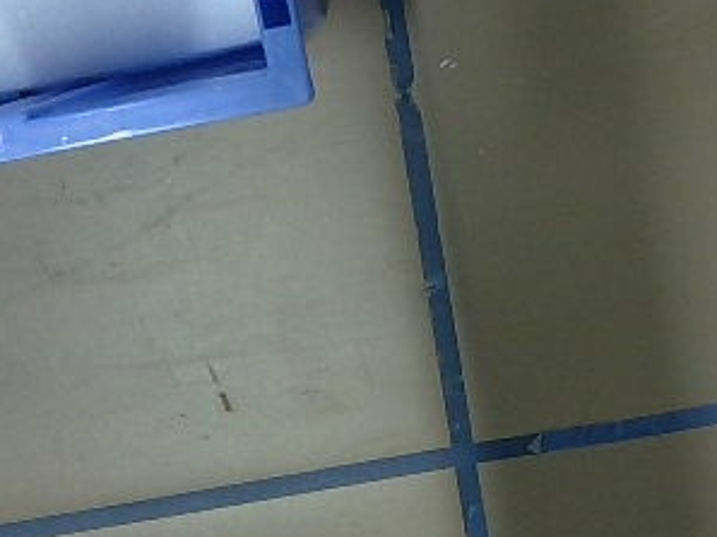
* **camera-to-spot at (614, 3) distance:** 46.5 centimetres
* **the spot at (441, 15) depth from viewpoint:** 46.8 centimetres
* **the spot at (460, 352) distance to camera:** 50.3 centimetres
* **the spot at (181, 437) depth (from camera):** 51.7 centimetres
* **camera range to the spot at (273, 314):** 50.2 centimetres
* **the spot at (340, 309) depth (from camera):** 50.0 centimetres
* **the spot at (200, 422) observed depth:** 51.5 centimetres
